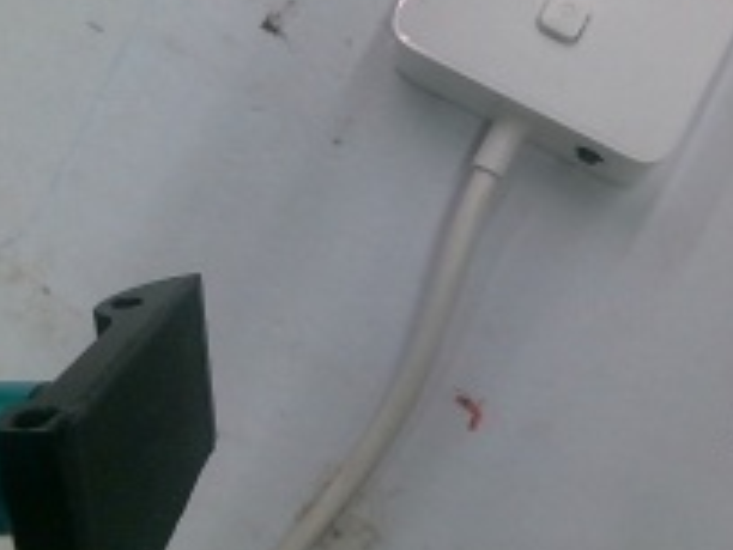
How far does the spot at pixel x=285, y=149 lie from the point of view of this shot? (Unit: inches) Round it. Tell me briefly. Roughly 10 inches.
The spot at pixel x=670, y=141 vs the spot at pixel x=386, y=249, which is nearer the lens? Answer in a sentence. I'd say the spot at pixel x=670, y=141.
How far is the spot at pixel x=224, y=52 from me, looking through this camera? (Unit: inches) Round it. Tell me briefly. Estimated at 10 inches.
